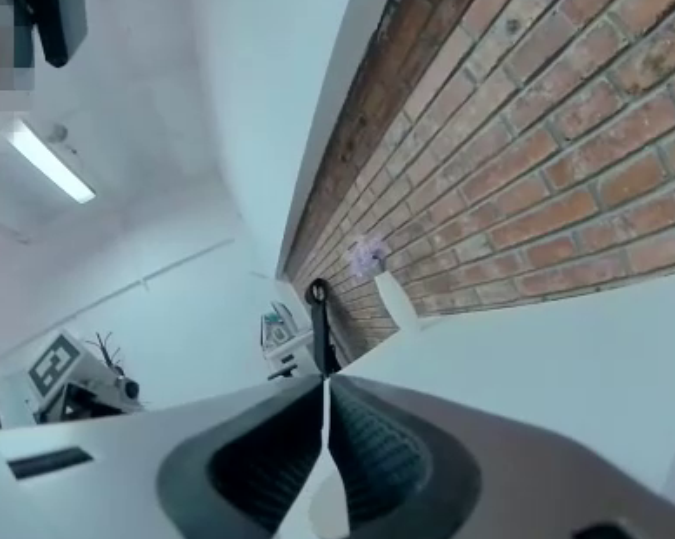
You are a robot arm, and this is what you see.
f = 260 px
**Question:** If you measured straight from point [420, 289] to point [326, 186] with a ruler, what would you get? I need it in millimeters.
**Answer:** ~610 mm.

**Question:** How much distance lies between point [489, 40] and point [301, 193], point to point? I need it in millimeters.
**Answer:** ~954 mm.

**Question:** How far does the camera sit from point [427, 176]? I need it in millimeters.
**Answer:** ~621 mm.

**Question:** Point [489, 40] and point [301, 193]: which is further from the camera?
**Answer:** Point [301, 193].

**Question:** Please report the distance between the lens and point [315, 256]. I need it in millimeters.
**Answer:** ~1760 mm.

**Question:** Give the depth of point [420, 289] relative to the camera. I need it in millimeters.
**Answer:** ~876 mm.

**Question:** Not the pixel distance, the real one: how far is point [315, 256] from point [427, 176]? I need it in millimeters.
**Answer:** ~1207 mm.

